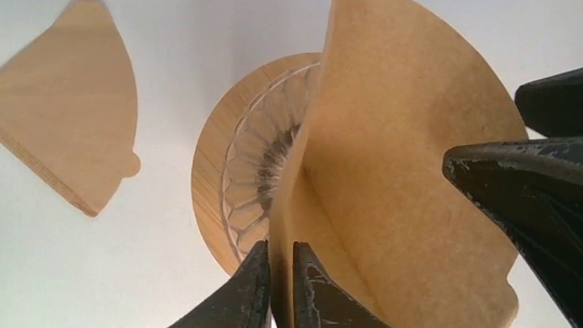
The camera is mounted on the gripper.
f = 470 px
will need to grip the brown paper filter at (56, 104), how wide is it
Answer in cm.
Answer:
9.9 centimetres
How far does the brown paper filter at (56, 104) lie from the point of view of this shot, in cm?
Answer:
32.7 centimetres
